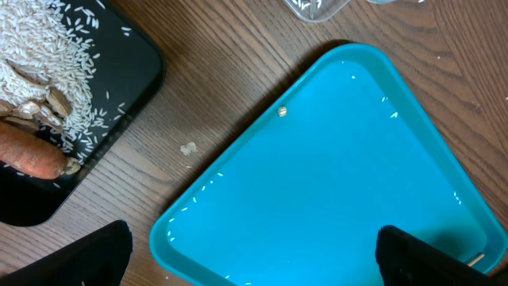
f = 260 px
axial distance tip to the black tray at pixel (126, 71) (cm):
14.3
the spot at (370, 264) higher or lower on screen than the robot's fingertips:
lower
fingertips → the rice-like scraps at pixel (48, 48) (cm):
21.0
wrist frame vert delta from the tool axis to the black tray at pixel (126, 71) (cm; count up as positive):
3.3
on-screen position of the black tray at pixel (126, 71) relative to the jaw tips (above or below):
above
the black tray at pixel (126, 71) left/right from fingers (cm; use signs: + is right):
-10.4
